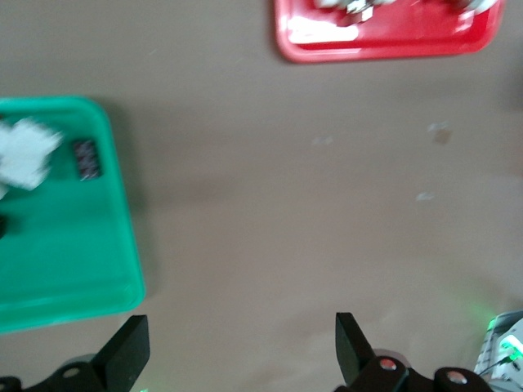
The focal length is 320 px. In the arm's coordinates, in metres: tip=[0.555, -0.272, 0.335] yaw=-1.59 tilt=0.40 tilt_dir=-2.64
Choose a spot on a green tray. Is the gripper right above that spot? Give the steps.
Green tray: pixel (69, 263)
Going straight down, the gripper lands at: (208, 147)
Gap right in the picture ≈ -0.229 m
Gap up in the picture ≈ -0.162 m
Picture right, in the arm's axes = (cos(yaw), sin(yaw)) = (cos(-1.59), sin(-1.59)) = (-0.019, -1.000)
Picture up, in the arm's axes = (-sin(yaw), cos(yaw)) = (1.000, -0.019)
Move = gap right × picture right + gap up × picture up = -0.229 × (-0.019, -1.000) + (-0.162) × (1.000, -0.019) = (-0.158, 0.232) m
Target = tip + move = (0.555, -0.272) + (-0.158, 0.232) = (0.397, -0.040) m
Length of the move = √((-0.158)² + 0.232²) = 0.281 m
Lined up (within 0.02 m)? 0.281 ≥ 0.02, so no
